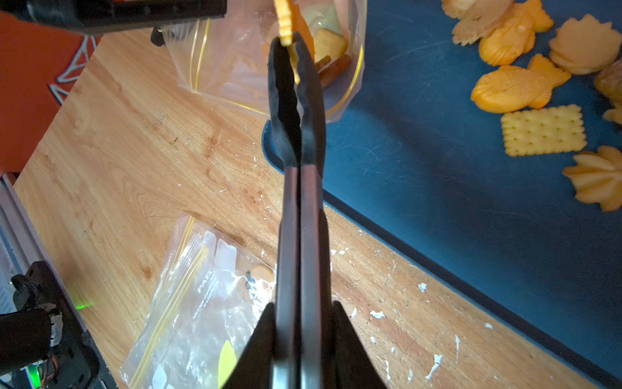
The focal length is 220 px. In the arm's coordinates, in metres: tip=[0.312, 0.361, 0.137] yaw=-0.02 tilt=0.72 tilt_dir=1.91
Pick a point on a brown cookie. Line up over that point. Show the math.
Brown cookie: pixel (482, 19)
Where the gripper would land: (305, 314)
Gap right in the image ≈ 0.124 m
Gap up in the image ≈ 0.196 m
Image right, in the arm's axes = (cos(yaw), sin(yaw)) = (cos(-0.02), sin(-0.02)) = (1.000, -0.020)
Image up, in the arm's axes = (-sin(yaw), cos(yaw)) = (0.020, 1.000)
Move = gap right × image right + gap up × image up = 0.124 × (1.000, -0.020) + 0.196 × (0.020, 1.000) = (0.128, 0.194) m
Goal = tip + move = (0.312, 0.361) + (0.128, 0.194) = (0.440, 0.555) m
Distance to move = √(0.128² + 0.194²) = 0.232 m
Lined up before moving (within 0.02 m)? 0.232 ≥ 0.02, so no
